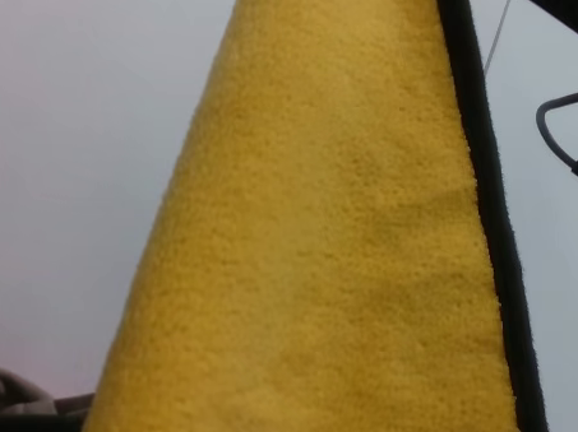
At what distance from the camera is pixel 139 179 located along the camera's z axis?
0.46 m

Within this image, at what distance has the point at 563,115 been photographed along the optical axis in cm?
79.0

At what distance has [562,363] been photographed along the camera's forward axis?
32.02 inches

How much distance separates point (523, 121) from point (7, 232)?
506 mm

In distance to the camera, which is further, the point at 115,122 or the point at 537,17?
the point at 537,17

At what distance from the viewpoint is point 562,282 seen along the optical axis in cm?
80.6

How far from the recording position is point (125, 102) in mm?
455

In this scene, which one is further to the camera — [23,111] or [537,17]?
[537,17]

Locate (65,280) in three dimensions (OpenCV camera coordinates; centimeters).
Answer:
(-12.2, 3.6, 42.7)

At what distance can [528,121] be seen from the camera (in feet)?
2.45

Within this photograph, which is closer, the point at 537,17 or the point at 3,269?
the point at 3,269

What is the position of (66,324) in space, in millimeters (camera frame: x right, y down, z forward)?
(-121, 59, 426)

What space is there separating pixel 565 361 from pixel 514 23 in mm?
356

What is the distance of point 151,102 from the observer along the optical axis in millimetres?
467

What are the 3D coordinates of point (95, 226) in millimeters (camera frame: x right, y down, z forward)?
(-109, 6, 440)

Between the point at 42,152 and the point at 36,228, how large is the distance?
41 mm

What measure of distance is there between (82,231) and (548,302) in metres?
0.52

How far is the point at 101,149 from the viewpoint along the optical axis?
445mm

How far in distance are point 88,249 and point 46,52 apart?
10.8 cm

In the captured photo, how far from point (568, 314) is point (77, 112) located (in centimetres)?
58.4

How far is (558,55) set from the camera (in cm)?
78.4
